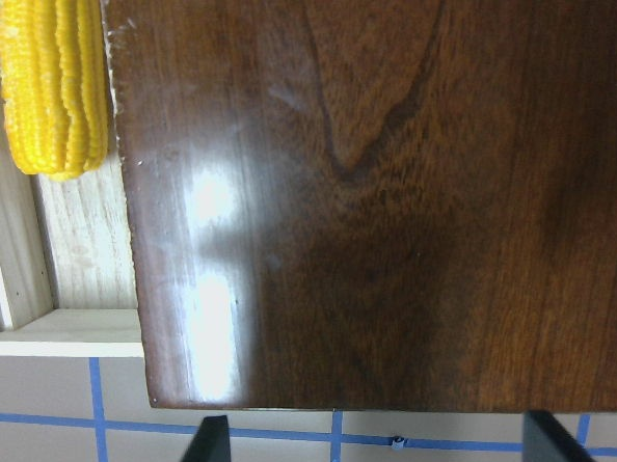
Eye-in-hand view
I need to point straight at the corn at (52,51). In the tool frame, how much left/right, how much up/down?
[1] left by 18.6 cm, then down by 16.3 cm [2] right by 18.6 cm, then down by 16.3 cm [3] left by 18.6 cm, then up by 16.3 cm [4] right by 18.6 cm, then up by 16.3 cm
[3]
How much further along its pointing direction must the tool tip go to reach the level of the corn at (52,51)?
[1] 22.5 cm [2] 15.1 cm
[2]
